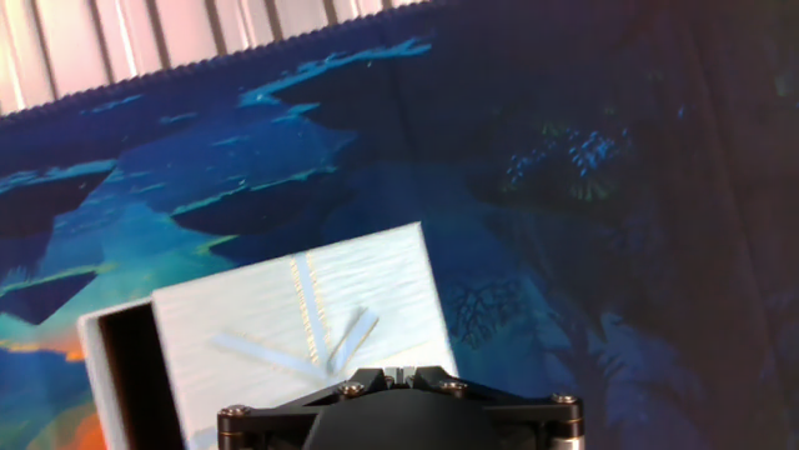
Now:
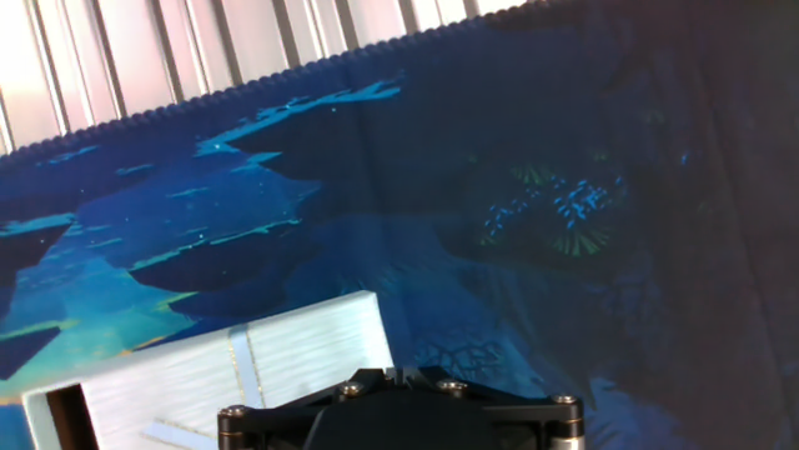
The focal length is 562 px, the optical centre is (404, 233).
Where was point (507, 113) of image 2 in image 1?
[526, 72]
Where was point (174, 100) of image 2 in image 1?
[217, 53]
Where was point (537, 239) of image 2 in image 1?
[554, 186]
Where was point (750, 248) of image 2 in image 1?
[738, 194]
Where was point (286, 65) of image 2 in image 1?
[325, 22]
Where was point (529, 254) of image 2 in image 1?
[547, 199]
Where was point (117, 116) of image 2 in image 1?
[162, 68]
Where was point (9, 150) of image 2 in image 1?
[51, 99]
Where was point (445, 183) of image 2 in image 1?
[470, 134]
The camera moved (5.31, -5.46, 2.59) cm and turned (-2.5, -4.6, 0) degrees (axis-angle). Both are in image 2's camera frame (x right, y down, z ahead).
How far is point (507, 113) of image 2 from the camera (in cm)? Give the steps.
Match in image 1: (526, 72)
Lens distortion: small
With the camera's turn undone = (526, 72) rotated by (2.5, 4.6, 0) degrees = (576, 41)
Shift in y = 41 − 113 = -72 px
Pixels from centre = 41 − 233 = -192 px
Depth = (focal length × move down − pixels from centre × move ahead) ÷ shift = (562 × (-5.46) − (-192) × 2.59) ÷ (-72) = (-3068.52 − (-497.28)) ÷ (-72) = -2571.24 ÷ (-72) = 35.7 cm
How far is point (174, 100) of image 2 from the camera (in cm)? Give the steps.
Match in image 1: (217, 53)
Lens distortion: small
With the camera's turn undone = (217, 53) rotated by (2.5, 4.6, 0) degrees = (264, 30)
Shift in x = 264 − 174 = 90 px
Pixels from centre = 264 − 404 = -140 px
Depth = (focal length × move right − pixels from centre × move ahead) ÷ shift = (562 × 5.31 − (-140) × 2.59) ÷ 90 = (2984.22 − (-362.6)) ÷ 90 = 3346.82 ÷ 90 = 37.2 cm
